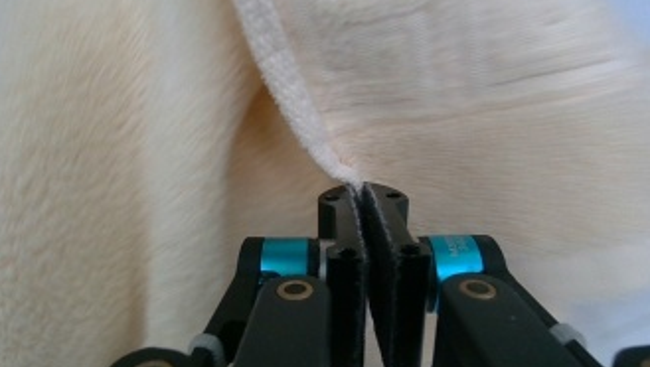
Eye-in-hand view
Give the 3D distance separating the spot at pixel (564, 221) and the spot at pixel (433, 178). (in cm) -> Best guess: 5.1 centimetres.
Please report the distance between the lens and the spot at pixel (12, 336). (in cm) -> I'd estimate 11.4 centimetres.
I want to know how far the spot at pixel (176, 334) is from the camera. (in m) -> Somewhere near 0.122 metres.
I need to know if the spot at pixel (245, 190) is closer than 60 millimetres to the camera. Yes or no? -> no
